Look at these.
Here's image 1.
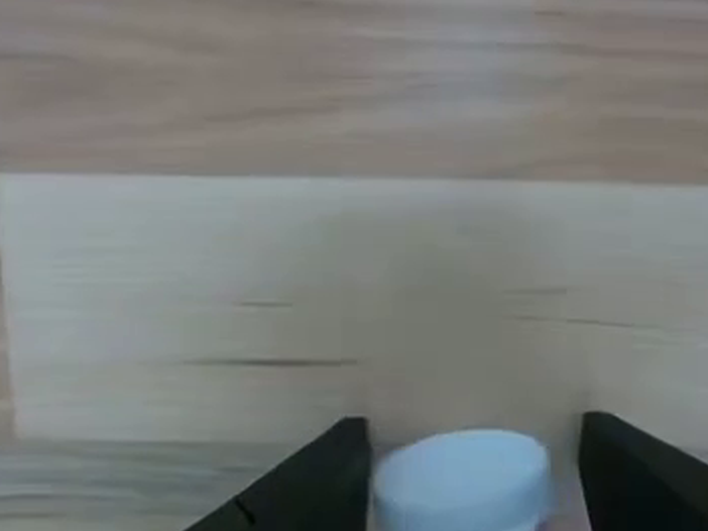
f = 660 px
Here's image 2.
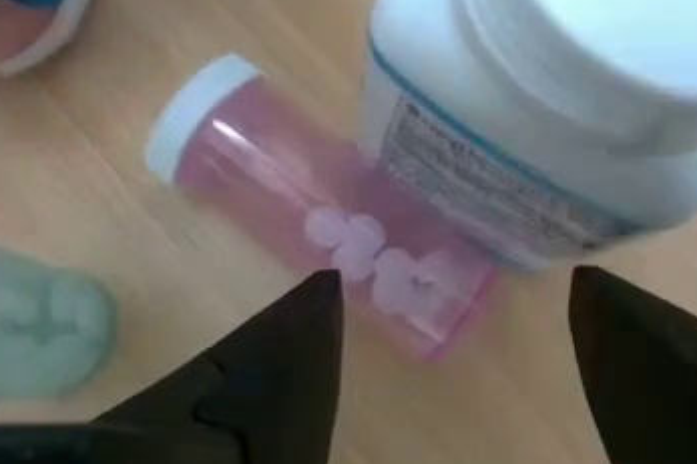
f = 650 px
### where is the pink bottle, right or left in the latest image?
left

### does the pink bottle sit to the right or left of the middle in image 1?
right

